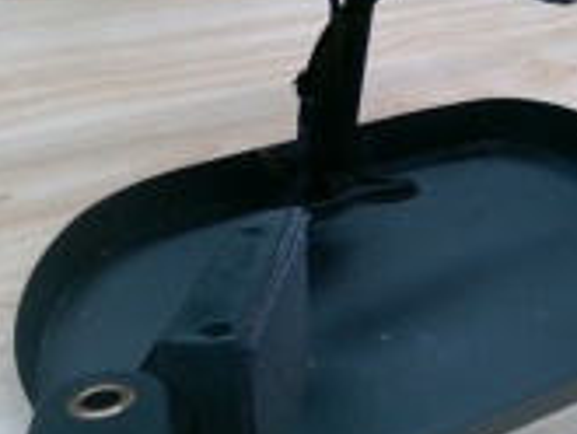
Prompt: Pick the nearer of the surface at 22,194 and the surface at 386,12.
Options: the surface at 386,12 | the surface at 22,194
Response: the surface at 22,194

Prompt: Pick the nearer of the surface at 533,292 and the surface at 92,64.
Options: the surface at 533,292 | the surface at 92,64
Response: the surface at 533,292

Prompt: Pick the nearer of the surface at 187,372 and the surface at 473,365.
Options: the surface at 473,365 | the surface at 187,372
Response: the surface at 187,372

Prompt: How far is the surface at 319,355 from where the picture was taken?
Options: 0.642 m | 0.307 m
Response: 0.307 m

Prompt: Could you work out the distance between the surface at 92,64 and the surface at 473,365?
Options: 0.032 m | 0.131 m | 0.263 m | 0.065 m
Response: 0.263 m

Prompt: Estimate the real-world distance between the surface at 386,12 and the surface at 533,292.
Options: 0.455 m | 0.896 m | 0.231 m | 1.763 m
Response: 0.231 m

